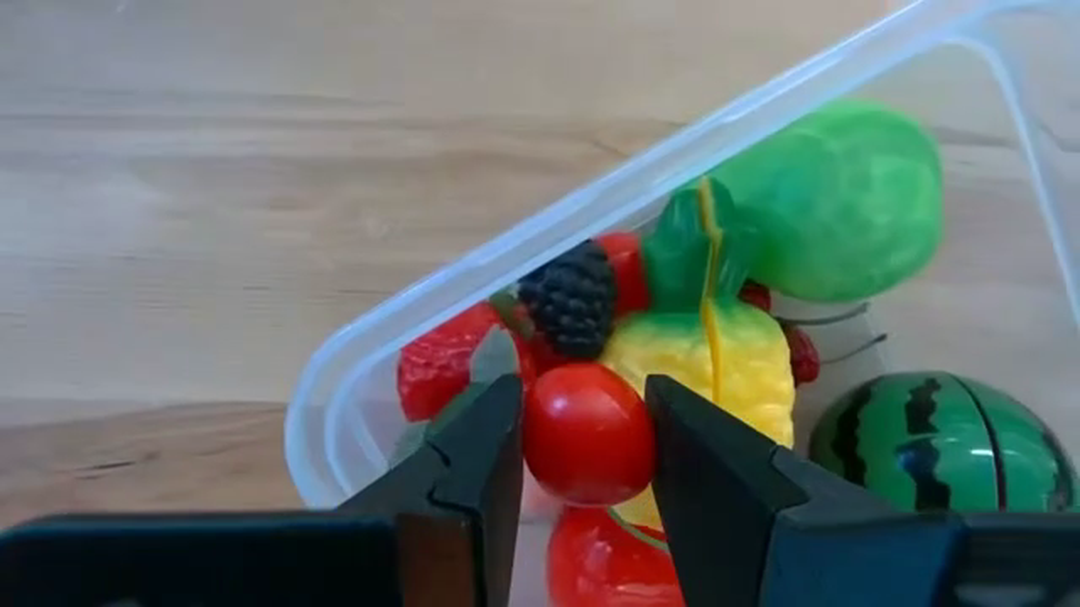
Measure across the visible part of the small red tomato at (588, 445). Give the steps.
Real span ≈ 2.5 cm
Edges: (588, 363), (588, 504)
Apparent span = 504 - 363 = 141 px
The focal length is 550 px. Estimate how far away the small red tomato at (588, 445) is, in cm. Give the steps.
Depth = focal length × real span / apparent span = 550 × 2.5 / 141 = 9.8 cm
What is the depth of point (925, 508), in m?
0.127
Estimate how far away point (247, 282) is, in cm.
16.4
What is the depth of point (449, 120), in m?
0.158
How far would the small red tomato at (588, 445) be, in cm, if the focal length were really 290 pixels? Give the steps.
Depth = focal length × real span / apparent span = 290 × 2.5 / 141 = 5.1 cm
